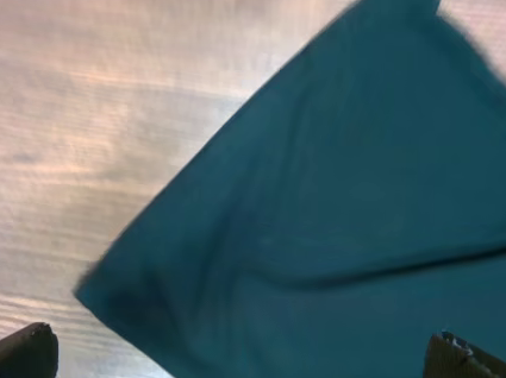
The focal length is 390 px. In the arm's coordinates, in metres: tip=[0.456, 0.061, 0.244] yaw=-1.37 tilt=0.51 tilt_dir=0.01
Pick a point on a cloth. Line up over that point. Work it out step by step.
Cloth: pixel (378, 218)
Where the gripper would land: (213, 258)
Gap right in the image ≈ 0.155 m
Gap up in the image ≈ 0.038 m
Image right, in the arm's axes = (cos(yaw), sin(yaw)) = (cos(-1.37), sin(-1.37)) = (0.199, -0.980)
Image up, in the arm's axes = (-sin(yaw), cos(yaw)) = (0.980, 0.199)
Move = gap right × image right + gap up × image up = 0.155 × (0.199, -0.980) + 0.038 × (0.980, 0.199) = (0.068, -0.144) m
Target = tip + move = (0.456, 0.061) + (0.068, -0.144) = (0.524, -0.083) m
Distance to move = √(0.068² + (-0.144)²) = 0.159 m
Lined up before the move (within 0.02 m)? 0.159 ≥ 0.02, so no
